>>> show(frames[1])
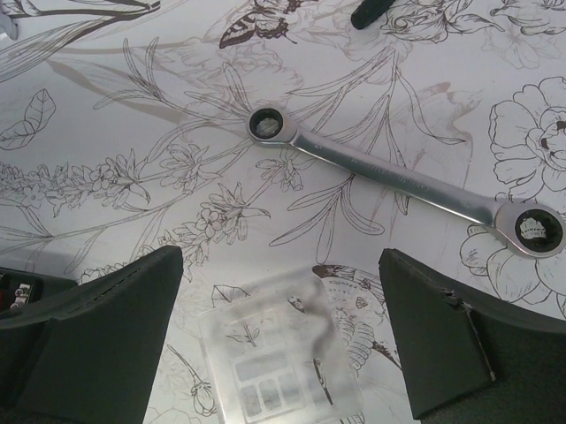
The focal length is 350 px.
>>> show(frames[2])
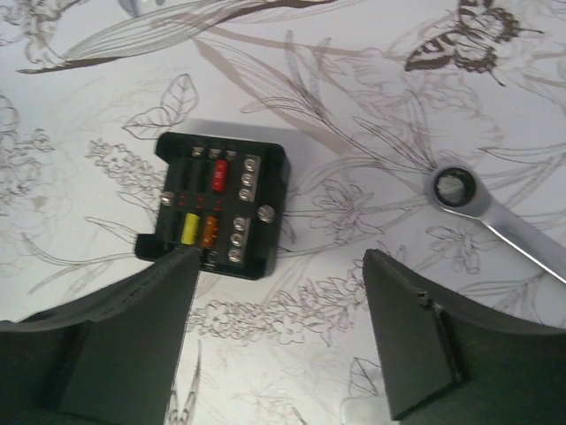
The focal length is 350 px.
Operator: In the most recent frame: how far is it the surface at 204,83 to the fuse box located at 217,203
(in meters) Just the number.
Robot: 0.105
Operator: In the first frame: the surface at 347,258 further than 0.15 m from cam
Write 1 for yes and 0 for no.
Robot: 1
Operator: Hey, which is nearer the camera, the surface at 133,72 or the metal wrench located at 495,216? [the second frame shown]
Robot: metal wrench located at 495,216
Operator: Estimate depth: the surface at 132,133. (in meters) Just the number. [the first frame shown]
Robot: 0.289
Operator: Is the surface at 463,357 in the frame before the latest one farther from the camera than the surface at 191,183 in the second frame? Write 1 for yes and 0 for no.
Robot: 0
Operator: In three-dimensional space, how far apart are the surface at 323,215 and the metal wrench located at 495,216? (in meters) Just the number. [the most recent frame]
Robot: 0.108
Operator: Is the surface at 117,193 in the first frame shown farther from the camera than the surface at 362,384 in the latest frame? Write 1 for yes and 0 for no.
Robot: 1
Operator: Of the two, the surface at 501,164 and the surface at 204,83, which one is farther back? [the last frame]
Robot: surface at 204,83
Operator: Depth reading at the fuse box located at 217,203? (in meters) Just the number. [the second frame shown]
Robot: 0.225
